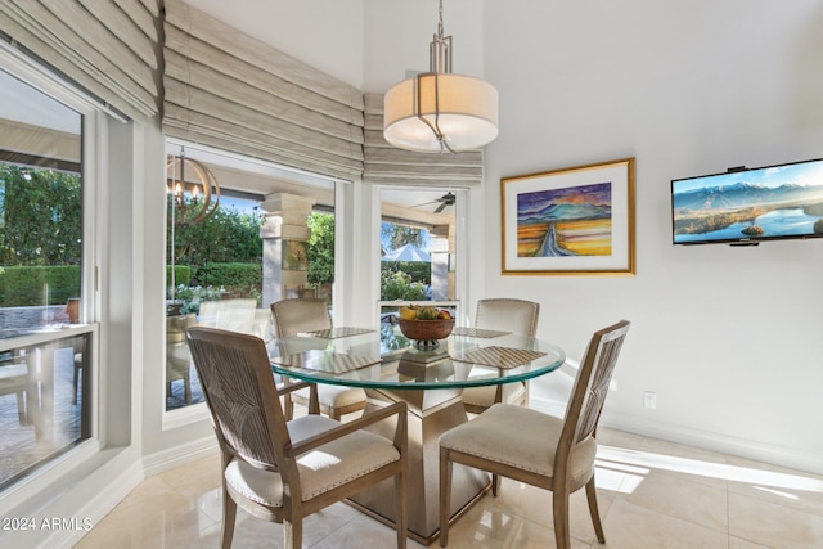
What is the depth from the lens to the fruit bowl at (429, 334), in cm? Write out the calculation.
Edge pixels: (399, 327), (453, 328)
Physical size parallel to the image plane ≈ 25.7 cm
Apparent size = sqrt((453 - 399)^2 + (328 - 327)^2) = 54 px
Focal length ≈ 420 px
Depth = focal length * physical size / apparent size = 420 * 25.7 / 54 = 199.9 cm
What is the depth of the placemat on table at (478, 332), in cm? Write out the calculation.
Edge pixels: (454, 328), (509, 334)
Physical size parallel to the image plane ≈ 33.9 cm
Apparent size = sqrt((509 - 454)^2 + (334 - 328)^2) = 55 px
Depth = focal length * physical size / apparent size = 420 * 33.9 / 55 = 258.9 cm
